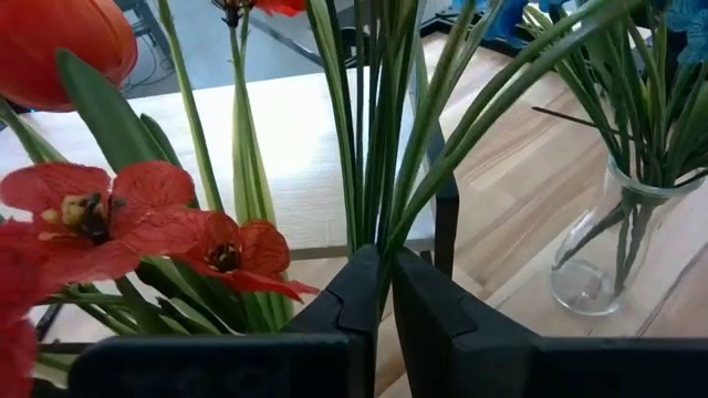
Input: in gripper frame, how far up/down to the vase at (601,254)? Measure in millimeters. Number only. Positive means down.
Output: 79
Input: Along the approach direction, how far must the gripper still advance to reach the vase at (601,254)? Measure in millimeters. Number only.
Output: 152
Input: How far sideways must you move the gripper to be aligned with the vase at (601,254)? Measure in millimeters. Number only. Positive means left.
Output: -182
